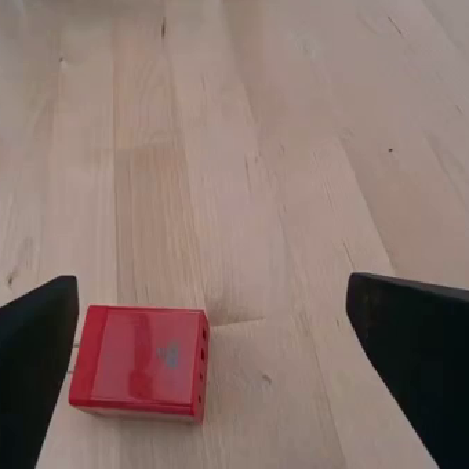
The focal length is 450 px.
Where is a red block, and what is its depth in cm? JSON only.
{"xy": [138, 362], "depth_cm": 19.2}
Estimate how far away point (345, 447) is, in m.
0.183
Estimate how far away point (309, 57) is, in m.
0.316
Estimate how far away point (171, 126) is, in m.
0.304
